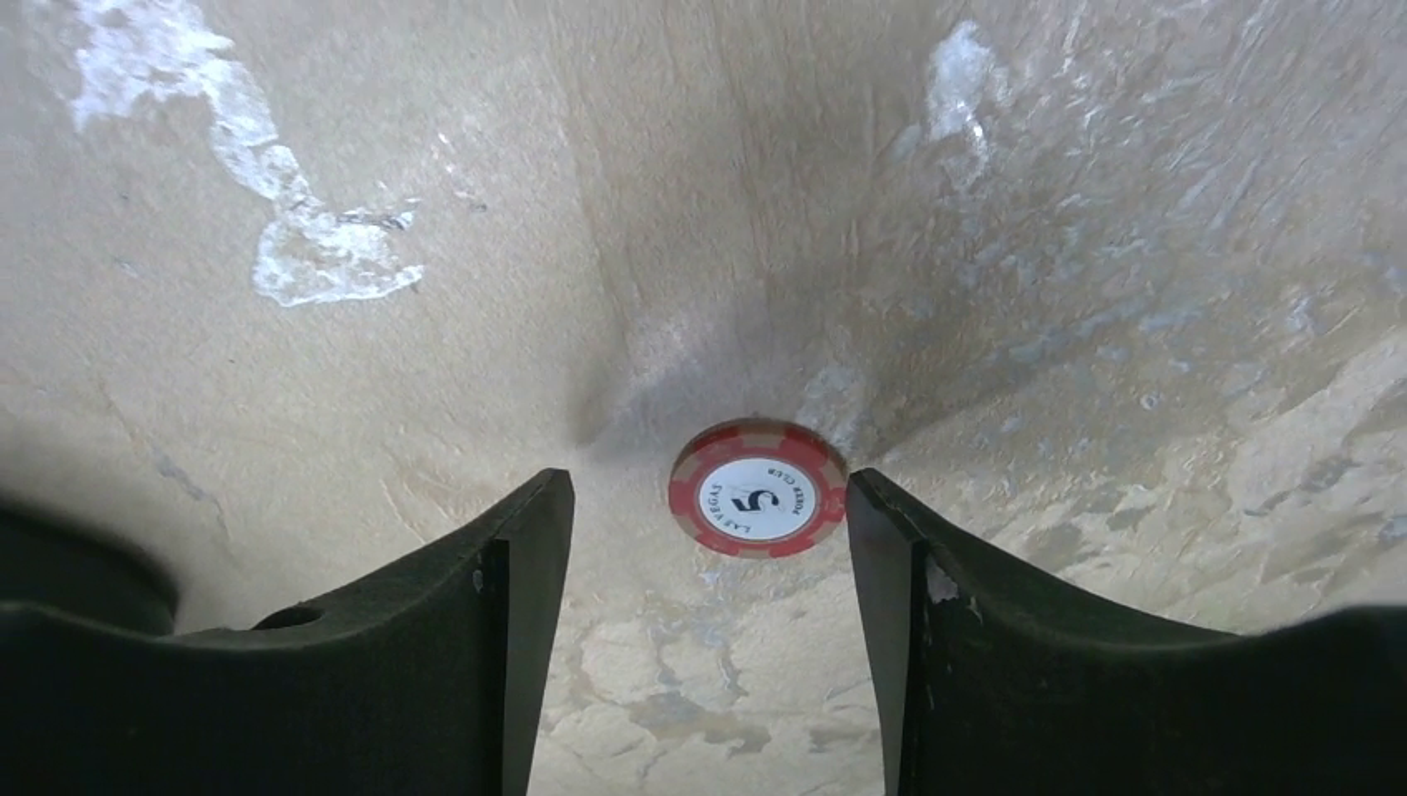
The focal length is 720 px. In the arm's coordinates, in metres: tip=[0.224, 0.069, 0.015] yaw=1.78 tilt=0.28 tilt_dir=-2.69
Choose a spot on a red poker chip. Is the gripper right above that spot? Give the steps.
Red poker chip: at (759, 471)
Going straight down, the gripper lands at: (711, 460)
Offset right in the picture ≈ 0.011 m
Offset up in the picture ≈ -0.002 m
Picture right, in the arm's axes = (cos(yaw), sin(yaw)) = (cos(1.78), sin(1.78)) = (-0.208, 0.978)
Picture up, in the arm's axes = (-sin(yaw), cos(yaw)) = (-0.978, -0.208)
Move = offset right * picture right + offset up * picture up = 0.011 * (-0.208, 0.978) + (-0.002) * (-0.978, -0.208) = (0.000, 0.011) m
New position = tip + move = (0.224, 0.069) + (0.000, 0.011) = (0.224, 0.080) m
Distance to move = sqrt(0.000^2 + 0.011^2) = 0.011 m
Lined up (within 0.02 m)? 0.011 < 0.02, so yes
